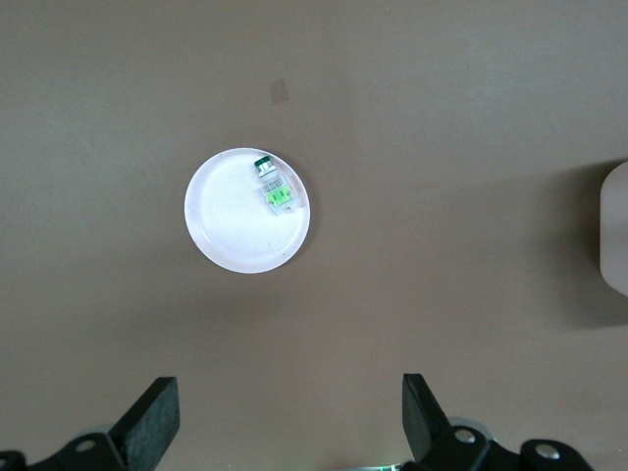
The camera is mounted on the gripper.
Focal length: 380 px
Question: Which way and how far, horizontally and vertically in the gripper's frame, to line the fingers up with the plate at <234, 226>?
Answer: It's 11.6 centimeters left and 4.6 centimeters up in the gripper's frame.

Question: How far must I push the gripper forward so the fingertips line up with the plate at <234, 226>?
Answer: That'd be 41.8 centimeters.

